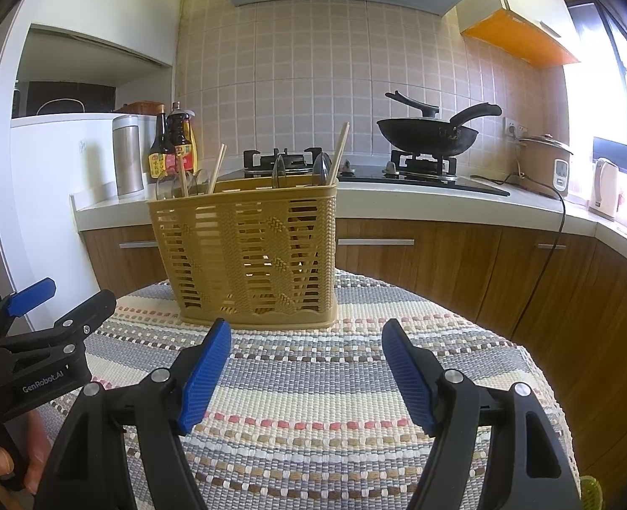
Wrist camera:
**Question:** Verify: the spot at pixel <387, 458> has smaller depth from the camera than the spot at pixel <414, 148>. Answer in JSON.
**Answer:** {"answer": true}

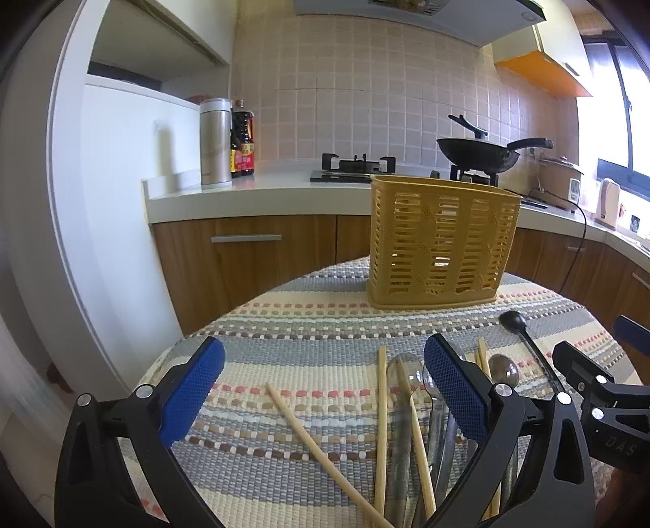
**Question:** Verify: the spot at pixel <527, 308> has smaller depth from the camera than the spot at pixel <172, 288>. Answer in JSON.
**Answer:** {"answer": true}

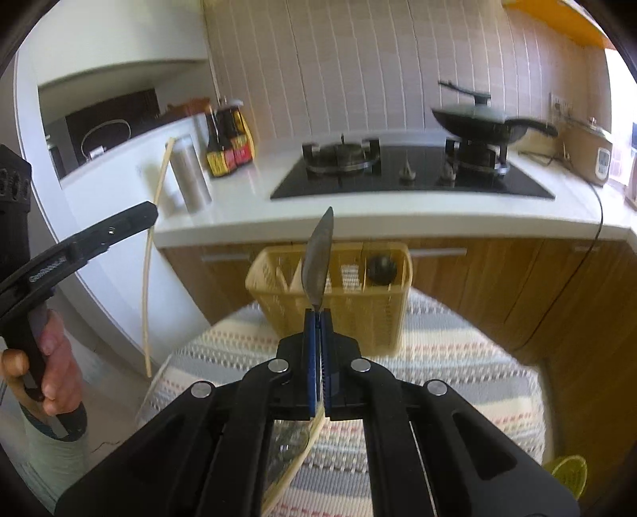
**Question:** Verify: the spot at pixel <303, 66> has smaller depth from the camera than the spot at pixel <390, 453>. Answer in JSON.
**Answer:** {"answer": false}

